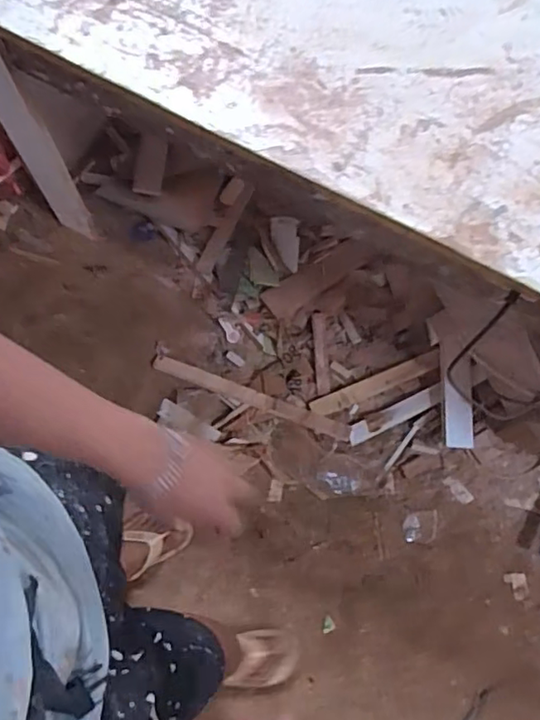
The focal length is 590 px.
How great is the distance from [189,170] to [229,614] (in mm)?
1168

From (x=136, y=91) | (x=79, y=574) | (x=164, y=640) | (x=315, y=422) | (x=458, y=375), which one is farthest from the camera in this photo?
(x=315, y=422)

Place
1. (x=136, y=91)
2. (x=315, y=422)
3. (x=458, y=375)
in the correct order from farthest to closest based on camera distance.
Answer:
1. (x=315, y=422)
2. (x=458, y=375)
3. (x=136, y=91)

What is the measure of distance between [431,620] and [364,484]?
14.02 inches

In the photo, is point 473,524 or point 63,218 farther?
point 63,218

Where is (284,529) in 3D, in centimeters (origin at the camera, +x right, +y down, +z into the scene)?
(3.6, 42.7, 147.3)

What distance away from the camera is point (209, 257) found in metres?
1.643

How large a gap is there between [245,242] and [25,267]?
0.614 m

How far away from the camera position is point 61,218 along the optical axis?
164.4cm

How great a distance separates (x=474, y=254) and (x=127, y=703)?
60.2 cm

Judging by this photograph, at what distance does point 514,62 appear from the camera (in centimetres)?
77.6

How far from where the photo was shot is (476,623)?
140.7 centimetres

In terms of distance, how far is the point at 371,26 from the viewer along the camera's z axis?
776 millimetres

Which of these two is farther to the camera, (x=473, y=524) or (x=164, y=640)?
(x=473, y=524)

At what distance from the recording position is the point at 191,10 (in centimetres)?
78.2

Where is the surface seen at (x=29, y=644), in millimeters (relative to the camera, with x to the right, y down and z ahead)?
(-163, 192, 385)

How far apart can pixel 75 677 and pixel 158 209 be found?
1364 mm

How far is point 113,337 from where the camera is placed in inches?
63.59

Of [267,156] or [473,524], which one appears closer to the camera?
[267,156]

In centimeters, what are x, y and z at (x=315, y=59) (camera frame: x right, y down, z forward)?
(5.5, -37.2, 76.5)

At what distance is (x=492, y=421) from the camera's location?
1.451 metres

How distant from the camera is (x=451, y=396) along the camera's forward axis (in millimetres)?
1404

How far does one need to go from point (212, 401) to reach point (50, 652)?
110.5cm
